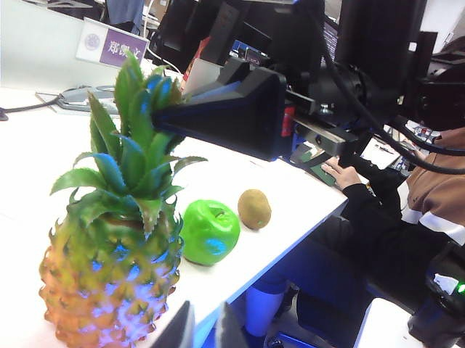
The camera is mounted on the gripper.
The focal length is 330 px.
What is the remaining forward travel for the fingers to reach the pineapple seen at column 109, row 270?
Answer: 8.9 cm
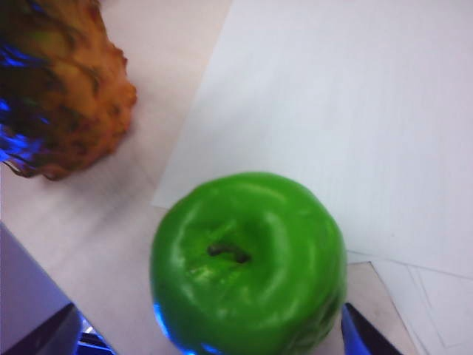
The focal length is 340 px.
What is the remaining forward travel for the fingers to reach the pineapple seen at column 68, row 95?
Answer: 8.8 cm
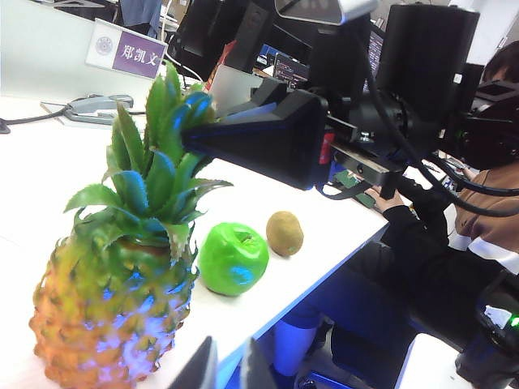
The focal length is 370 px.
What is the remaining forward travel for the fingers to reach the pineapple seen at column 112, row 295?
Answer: 9.2 cm
